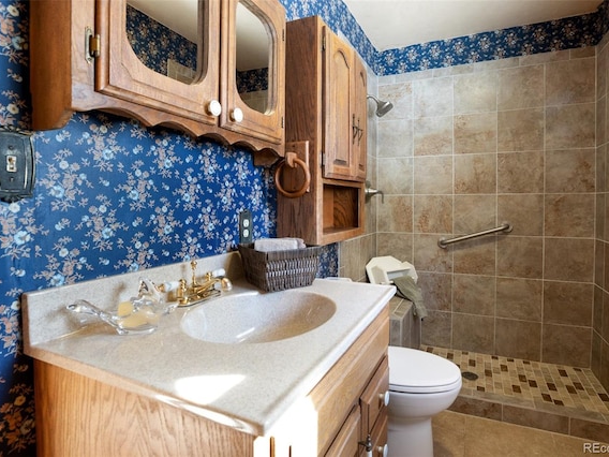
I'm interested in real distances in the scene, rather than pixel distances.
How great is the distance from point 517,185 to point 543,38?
1008 mm

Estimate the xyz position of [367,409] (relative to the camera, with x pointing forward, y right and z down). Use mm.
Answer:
(932, 169, 486)

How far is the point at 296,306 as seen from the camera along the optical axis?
112 centimetres

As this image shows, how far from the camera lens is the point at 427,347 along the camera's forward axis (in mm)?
2706

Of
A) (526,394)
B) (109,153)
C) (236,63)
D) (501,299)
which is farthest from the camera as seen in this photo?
(501,299)

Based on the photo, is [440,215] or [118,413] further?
[440,215]

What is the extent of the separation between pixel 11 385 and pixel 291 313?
0.68 m

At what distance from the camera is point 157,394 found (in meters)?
0.54

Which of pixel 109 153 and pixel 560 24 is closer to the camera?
pixel 109 153

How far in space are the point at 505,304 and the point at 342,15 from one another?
88.8 inches

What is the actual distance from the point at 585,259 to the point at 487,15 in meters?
1.74

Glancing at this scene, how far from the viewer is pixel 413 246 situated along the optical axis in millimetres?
2748

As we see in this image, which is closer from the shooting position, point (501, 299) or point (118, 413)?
point (118, 413)

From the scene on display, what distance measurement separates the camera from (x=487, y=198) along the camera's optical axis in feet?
8.25

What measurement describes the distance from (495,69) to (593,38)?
1.87ft

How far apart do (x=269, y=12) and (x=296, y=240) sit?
30.6 inches

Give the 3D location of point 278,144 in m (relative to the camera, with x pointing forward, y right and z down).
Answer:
(1.25, -0.09, -0.30)

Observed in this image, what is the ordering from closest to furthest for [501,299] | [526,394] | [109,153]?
[109,153] < [526,394] < [501,299]

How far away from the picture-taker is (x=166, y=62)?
0.83 m

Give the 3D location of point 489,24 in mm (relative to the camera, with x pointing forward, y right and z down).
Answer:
(2386, 1283, -1416)

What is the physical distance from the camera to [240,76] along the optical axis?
1.05 meters

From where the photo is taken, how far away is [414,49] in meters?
2.69

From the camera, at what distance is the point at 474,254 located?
101 inches
